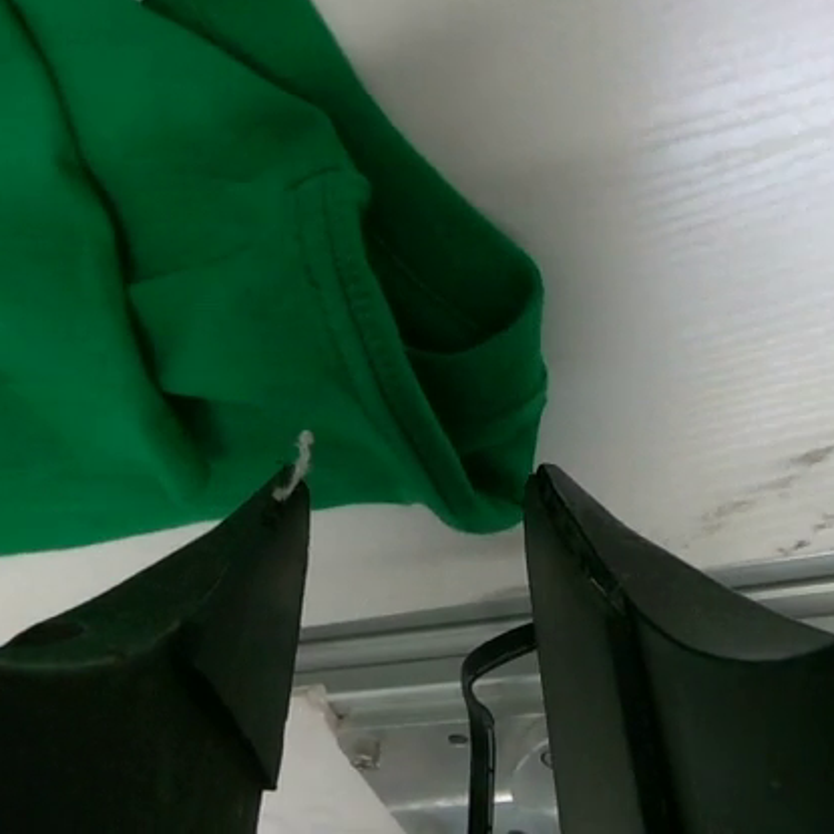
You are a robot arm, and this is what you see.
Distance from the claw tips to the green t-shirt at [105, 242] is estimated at 7.2 cm.
